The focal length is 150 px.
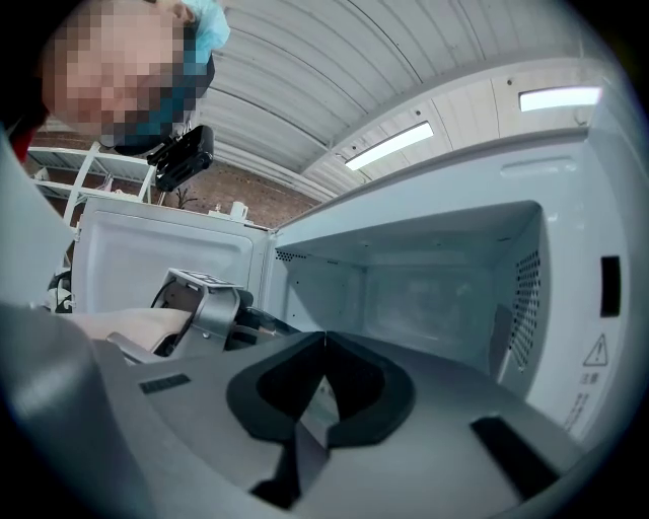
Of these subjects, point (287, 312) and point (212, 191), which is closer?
point (287, 312)

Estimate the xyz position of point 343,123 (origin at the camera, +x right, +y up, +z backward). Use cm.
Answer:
(22.3, 162.3, -148.5)

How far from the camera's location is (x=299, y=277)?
265mm

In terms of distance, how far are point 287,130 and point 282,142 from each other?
0.816ft

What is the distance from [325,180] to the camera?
8.918 feet

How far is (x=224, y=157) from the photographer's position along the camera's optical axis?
1.73 metres

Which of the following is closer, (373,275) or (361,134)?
(373,275)

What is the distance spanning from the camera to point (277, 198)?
2431mm

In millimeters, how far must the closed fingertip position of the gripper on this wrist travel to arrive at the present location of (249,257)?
164

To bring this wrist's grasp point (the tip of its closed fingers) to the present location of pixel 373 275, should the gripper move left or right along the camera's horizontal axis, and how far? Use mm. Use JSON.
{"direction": "right", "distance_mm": 125}

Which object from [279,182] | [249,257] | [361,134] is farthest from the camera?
[279,182]

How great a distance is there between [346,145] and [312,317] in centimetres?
205.6

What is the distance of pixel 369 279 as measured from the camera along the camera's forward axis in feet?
1.20

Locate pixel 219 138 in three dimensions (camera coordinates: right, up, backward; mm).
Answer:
(-1604, 1814, -1687)

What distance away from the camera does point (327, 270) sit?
0.996ft

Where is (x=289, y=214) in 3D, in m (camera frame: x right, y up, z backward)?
(-0.613, 0.744, -2.557)

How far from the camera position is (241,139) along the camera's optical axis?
1773 mm

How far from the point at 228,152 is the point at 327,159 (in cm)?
142.5

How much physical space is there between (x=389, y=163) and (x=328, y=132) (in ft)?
3.42

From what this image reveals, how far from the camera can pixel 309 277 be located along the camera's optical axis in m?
0.28

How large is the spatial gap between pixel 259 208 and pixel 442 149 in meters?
2.81

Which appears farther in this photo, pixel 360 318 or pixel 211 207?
pixel 211 207

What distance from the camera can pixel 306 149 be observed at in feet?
6.58

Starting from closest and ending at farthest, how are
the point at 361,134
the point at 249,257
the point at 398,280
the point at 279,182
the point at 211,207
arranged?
the point at 249,257 → the point at 398,280 → the point at 361,134 → the point at 211,207 → the point at 279,182

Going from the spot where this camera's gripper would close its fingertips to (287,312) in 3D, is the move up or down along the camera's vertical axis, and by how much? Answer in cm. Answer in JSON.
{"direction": "down", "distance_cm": 4.5}

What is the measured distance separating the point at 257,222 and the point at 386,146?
2.05 m

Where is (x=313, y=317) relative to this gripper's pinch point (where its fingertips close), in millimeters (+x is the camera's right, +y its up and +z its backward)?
(-15, -69, -186)
